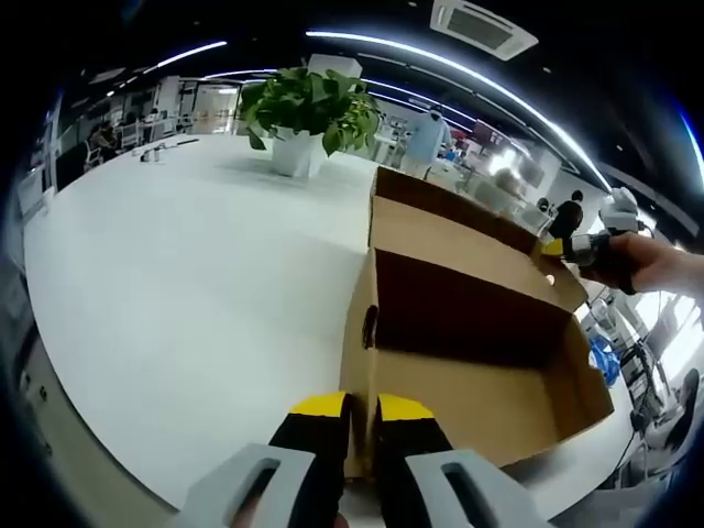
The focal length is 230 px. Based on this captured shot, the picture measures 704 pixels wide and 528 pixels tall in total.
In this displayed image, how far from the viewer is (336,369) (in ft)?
0.630

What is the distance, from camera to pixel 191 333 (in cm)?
16.6

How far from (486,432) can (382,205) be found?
10.41 inches

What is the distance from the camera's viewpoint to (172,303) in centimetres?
17.9

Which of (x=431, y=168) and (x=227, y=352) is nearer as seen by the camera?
(x=227, y=352)

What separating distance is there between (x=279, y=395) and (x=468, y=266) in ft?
0.668

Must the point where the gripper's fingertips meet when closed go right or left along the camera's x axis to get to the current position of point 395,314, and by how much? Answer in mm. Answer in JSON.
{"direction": "right", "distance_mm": 31}

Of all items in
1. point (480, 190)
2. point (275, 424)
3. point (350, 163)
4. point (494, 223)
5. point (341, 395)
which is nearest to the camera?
point (341, 395)

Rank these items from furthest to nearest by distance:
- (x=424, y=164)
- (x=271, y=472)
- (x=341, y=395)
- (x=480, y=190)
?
(x=424, y=164)
(x=480, y=190)
(x=341, y=395)
(x=271, y=472)

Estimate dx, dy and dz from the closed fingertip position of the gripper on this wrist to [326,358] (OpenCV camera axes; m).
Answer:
(-0.030, 0.014, 0.074)

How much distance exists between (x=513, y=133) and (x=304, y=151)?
6.188 meters

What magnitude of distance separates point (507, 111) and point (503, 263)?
17.528 ft

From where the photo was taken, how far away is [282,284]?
0.248 m

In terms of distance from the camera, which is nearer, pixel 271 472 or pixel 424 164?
pixel 271 472

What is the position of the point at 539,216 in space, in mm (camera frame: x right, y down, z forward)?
(2343, -928, 2311)

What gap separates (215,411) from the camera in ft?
0.422

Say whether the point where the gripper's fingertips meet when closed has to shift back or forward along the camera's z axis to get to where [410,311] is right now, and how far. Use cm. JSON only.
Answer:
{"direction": "forward", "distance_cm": 7.1}

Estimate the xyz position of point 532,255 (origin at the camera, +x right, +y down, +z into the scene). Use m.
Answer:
(0.277, -0.050, 0.302)

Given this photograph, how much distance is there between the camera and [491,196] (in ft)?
6.888

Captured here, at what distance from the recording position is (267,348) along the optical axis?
0.612ft

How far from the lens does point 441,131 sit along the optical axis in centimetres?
211.1

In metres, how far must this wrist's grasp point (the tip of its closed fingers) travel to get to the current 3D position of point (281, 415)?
0.078

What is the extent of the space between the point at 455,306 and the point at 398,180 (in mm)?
176

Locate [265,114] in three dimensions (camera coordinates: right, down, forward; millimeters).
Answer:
(-217, -383, 380)

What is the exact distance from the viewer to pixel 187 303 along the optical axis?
18.7cm

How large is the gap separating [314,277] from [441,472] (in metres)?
0.246
